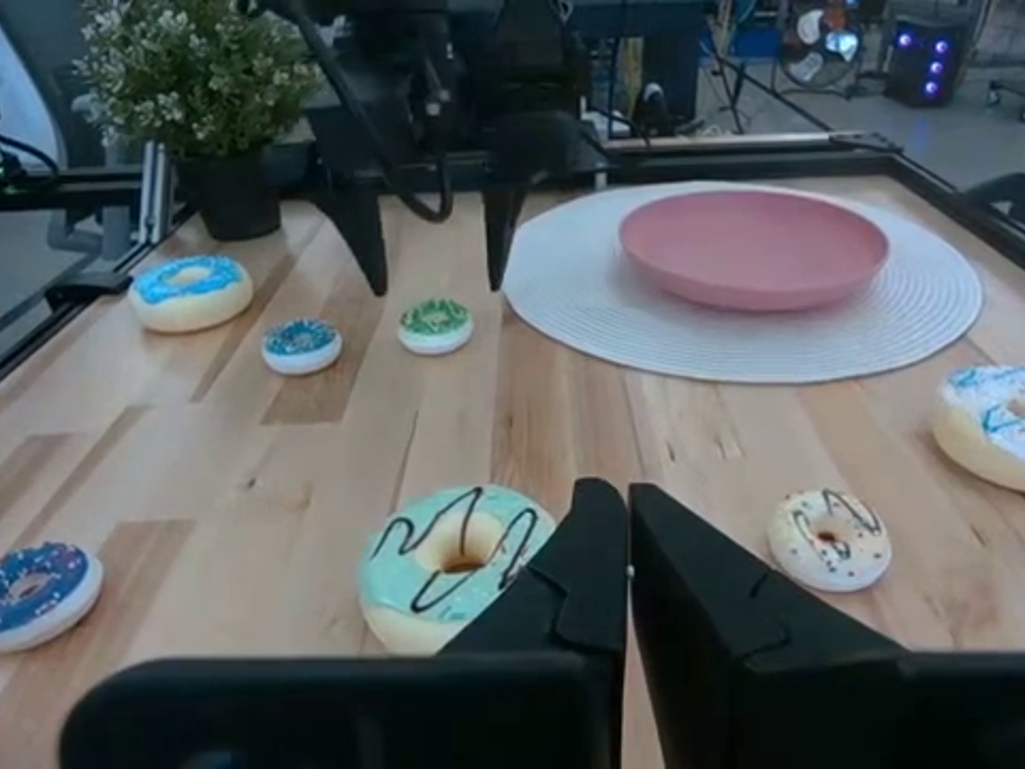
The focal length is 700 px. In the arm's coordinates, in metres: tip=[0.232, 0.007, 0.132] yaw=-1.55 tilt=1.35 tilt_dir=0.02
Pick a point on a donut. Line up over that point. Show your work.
Donut: at (436, 323)
Spot straight below the gripper: below the image
Offset right in the image ≈ -0.088 m
Offset up in the image ≈ 0.320 m
Image right, in the arm's axes = (cos(yaw), sin(yaw)) = (cos(-1.55), sin(-1.55)) = (0.021, -1.000)
Image up, in the arm's axes = (-sin(yaw), cos(yaw)) = (1.000, 0.021)
Move = offset right × image right + offset up × image up = -0.088 × (0.021, -1.000) + 0.320 × (1.000, 0.021) = (0.318, 0.095) m
Goal = tip + move = (0.232, 0.007) + (0.318, 0.095) = (0.550, 0.102) m
Distance to move = √(0.318² + 0.095²) = 0.332 m
Already lined up (within 0.02 m)? 0.332 ≥ 0.02, so no
